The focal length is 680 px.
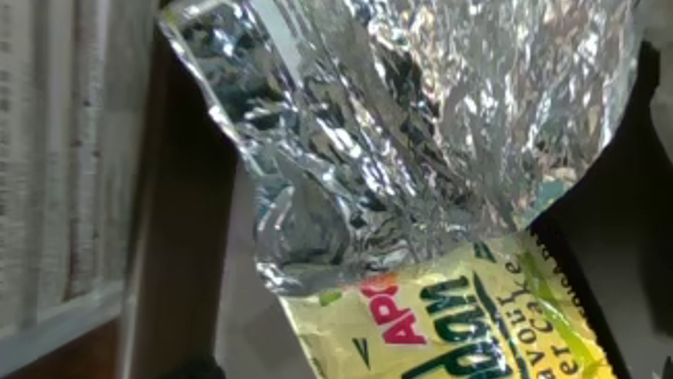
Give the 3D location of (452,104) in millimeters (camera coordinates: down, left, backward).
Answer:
(-14, -19, -107)

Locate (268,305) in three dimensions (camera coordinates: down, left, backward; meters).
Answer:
(0.024, 0.014, -0.148)

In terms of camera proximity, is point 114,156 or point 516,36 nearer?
point 516,36

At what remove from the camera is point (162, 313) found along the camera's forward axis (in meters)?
0.15

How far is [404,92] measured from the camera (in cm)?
11.0

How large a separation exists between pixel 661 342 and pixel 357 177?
67mm

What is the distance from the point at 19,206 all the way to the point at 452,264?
72 mm

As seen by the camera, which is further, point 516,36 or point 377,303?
point 377,303

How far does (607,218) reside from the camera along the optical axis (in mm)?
125

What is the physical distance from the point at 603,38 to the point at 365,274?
0.06 meters

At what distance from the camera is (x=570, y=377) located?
123 millimetres

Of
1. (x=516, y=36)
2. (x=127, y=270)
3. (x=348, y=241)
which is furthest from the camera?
(x=127, y=270)

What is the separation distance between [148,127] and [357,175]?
47mm

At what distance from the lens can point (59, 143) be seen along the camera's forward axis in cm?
11.7

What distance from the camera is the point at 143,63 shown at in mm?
136

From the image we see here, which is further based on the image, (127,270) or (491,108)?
(127,270)

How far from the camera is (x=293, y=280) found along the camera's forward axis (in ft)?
0.41

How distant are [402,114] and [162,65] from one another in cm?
5.4

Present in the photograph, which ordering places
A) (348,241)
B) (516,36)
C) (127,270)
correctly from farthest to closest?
(127,270), (348,241), (516,36)

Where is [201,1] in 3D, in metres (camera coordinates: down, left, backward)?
(-0.033, 0.023, -0.120)

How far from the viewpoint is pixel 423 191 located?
0.11 m

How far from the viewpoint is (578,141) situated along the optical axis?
10.1cm

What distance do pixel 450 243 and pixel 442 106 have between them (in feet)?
0.08
